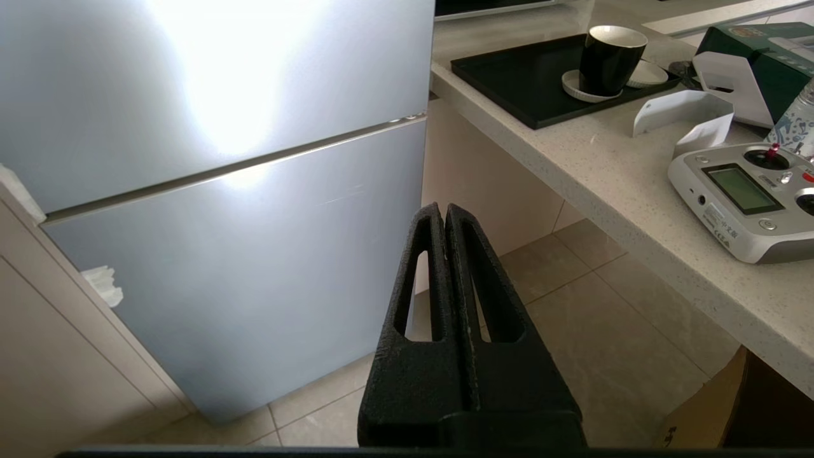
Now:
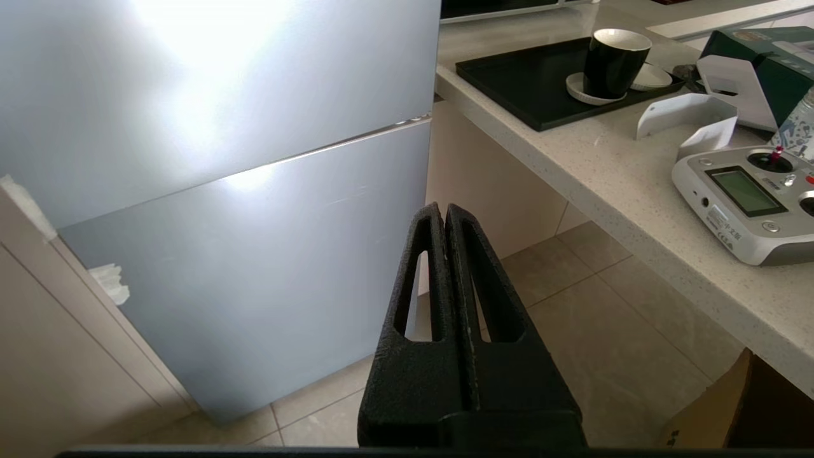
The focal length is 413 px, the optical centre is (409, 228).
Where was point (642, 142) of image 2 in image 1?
[638, 140]
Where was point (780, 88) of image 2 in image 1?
[776, 84]
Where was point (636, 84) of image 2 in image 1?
[632, 81]
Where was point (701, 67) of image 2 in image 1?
[697, 64]
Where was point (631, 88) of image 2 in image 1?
[627, 85]
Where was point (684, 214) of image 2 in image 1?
[681, 212]
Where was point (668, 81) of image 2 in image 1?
[664, 78]
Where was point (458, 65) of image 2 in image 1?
[453, 62]
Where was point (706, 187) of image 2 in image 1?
[703, 185]
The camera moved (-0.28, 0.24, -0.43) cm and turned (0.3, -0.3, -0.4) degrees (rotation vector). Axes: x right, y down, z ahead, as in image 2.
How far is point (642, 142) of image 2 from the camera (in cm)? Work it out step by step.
Match in image 1: (638, 140)
Lens distortion: small
Corrected for the turn = (638, 140) rotated by (-0.3, 0.3, 0.4) degrees = (641, 144)
Parallax in y = 144 - 142 = 2 px, too small to triangulate
Depth by eye ≈ 62.1 cm
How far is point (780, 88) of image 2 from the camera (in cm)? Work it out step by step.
Match in image 1: (776, 84)
Lens distortion: small
Corrected for the turn = (776, 84) rotated by (-0.3, 0.3, 0.4) degrees = (780, 88)
Parallax in x = 780 - 780 = 0 px, too small to triangulate
Depth by eye ≈ 62.9 cm
